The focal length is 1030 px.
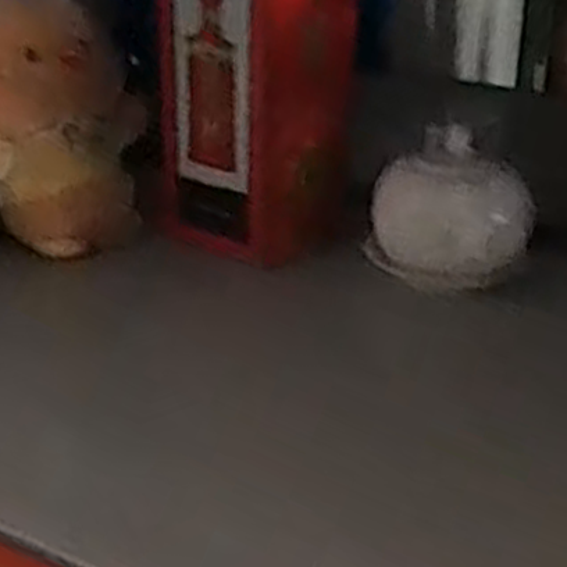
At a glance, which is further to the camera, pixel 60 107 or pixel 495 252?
pixel 60 107

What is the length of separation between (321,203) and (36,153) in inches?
9.96

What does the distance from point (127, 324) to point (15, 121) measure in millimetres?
208

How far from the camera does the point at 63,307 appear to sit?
93.1 centimetres

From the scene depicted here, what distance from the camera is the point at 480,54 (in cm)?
225.3

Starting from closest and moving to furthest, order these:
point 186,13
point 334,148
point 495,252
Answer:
1. point 495,252
2. point 186,13
3. point 334,148

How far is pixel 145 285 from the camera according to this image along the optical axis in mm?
960

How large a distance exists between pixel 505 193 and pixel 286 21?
222mm

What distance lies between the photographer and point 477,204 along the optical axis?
79.8 centimetres

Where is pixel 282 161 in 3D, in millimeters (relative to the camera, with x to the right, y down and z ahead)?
(0, -102, 876)

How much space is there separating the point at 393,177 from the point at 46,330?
1.102 ft

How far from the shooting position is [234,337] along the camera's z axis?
994mm

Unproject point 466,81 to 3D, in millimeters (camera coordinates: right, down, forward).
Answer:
(392, -433, 2219)

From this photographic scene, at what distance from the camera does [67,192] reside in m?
0.896

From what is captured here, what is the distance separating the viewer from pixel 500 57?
234.9 centimetres

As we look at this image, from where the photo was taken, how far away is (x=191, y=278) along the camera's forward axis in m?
0.974

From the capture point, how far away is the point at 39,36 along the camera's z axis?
871 mm

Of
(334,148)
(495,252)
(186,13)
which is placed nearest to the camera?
(495,252)

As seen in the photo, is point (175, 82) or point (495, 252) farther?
point (175, 82)

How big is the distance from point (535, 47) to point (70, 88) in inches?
70.98

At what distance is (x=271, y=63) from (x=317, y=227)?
6.88 inches

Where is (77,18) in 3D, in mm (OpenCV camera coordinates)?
(-175, -225, 899)
